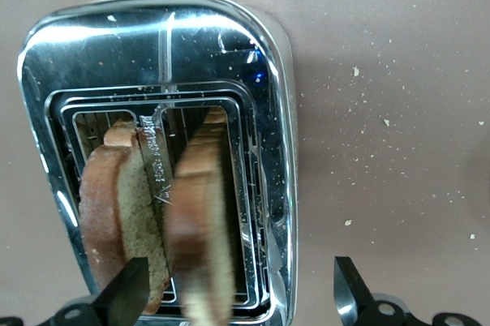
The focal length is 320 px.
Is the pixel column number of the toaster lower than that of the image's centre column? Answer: yes
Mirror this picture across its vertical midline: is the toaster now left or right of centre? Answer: right
